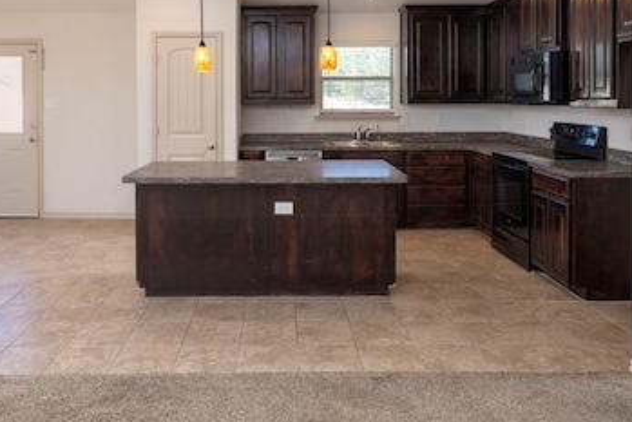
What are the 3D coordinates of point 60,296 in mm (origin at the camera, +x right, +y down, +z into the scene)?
(-1752, 582, 4666)

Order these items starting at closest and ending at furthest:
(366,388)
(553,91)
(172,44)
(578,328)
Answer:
(366,388), (578,328), (553,91), (172,44)

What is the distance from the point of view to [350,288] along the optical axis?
4702 mm

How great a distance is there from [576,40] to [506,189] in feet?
4.56

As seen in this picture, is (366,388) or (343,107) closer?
(366,388)

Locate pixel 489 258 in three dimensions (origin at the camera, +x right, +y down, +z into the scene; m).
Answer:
(1.47, 0.39, 5.97)

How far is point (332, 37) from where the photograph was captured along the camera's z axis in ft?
25.5

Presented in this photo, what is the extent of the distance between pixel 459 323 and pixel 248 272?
4.58 ft

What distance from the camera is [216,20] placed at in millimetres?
6454

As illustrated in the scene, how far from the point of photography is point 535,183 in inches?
206

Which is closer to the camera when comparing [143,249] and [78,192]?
[143,249]

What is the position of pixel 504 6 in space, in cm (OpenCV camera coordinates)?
(191, -209, 703)

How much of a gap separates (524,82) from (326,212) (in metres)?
2.45

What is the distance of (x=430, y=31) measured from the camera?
24.5ft

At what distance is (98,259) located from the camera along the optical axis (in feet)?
18.9

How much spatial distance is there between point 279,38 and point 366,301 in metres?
3.78

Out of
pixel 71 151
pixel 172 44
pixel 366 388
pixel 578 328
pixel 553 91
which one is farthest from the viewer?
pixel 71 151

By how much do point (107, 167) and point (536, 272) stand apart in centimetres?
478

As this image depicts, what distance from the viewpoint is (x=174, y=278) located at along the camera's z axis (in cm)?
461

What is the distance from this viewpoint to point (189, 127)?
659cm

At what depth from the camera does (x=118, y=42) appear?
7583 millimetres

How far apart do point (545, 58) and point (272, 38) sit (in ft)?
10.1

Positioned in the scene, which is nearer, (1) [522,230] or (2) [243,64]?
(1) [522,230]
